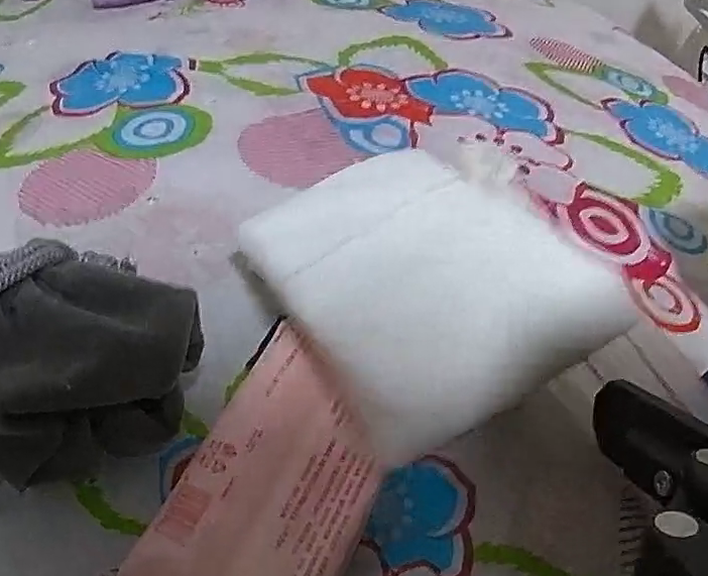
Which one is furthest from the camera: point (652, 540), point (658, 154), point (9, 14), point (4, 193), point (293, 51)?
point (9, 14)

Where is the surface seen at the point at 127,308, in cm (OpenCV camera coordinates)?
(-4.9, 0.4, 12.8)

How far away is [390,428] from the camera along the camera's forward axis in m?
0.134

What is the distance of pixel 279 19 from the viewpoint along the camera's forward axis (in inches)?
14.34

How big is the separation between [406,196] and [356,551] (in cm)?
9.4

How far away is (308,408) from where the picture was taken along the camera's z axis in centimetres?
13.6

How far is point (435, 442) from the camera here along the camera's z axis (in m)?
0.134

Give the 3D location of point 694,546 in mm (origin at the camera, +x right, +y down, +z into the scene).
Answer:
(47, 31, 69)

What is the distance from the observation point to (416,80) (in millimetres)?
301

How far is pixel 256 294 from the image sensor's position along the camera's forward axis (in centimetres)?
17.7

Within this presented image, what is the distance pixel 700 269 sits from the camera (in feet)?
0.698

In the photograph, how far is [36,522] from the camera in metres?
0.118

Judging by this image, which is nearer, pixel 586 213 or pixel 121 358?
pixel 121 358

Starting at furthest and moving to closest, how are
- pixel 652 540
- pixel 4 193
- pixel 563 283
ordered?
pixel 4 193
pixel 563 283
pixel 652 540

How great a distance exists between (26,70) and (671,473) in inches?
14.00

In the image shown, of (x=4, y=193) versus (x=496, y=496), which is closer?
(x=496, y=496)

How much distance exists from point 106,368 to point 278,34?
0.279 metres

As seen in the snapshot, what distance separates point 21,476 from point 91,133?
17.9 centimetres

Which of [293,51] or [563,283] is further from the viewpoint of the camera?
[293,51]

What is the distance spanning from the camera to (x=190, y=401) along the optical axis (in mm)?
147

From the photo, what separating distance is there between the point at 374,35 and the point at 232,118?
138 millimetres

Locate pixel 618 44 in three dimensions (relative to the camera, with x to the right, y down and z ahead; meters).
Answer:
(0.203, -0.188, 0.414)

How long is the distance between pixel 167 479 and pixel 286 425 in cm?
3.0
